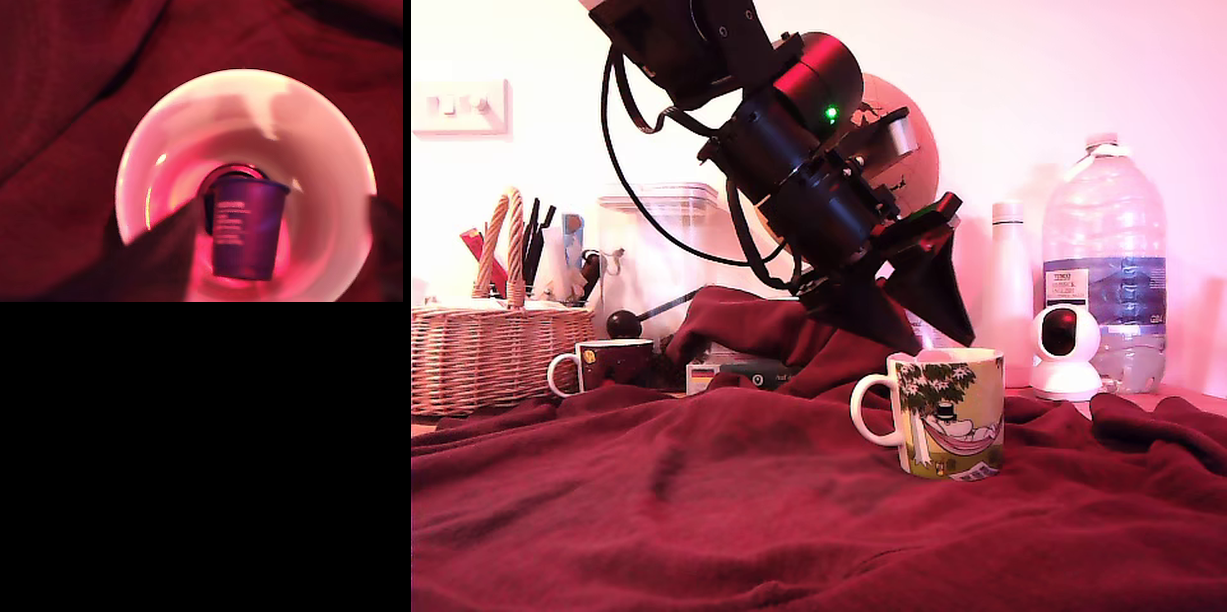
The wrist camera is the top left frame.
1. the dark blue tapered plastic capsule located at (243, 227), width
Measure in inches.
1.1
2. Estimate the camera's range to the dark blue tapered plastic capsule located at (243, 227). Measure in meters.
0.172
